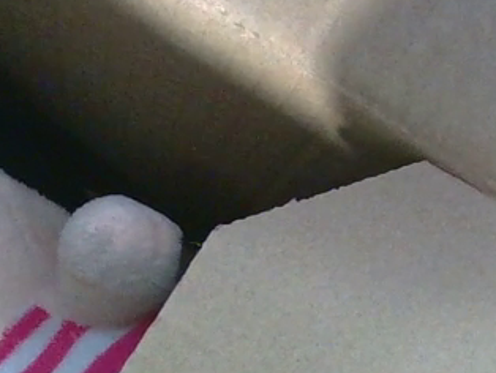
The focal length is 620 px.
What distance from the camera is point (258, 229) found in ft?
0.331

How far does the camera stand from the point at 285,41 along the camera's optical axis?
4.34 inches

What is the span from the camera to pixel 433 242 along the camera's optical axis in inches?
4.20

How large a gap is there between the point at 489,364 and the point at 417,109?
0.149 ft

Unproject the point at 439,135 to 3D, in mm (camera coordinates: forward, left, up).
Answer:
(110, -34, 9)

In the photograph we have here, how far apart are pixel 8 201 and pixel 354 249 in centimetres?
9.1

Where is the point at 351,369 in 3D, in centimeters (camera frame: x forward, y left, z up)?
(9.6, -1.7, -2.9)

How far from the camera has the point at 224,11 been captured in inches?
4.34

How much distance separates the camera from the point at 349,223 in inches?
4.13

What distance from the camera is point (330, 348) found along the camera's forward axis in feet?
0.317

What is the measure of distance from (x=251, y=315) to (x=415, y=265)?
31 mm

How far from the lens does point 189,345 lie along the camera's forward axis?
3.62 inches

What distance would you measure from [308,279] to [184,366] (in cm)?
2.5

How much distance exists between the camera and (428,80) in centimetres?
10.9

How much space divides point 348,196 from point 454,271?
0.023 metres

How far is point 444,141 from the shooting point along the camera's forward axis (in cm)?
11.0

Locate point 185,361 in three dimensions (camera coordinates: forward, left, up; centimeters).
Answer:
(9.1, 0.9, -2.6)
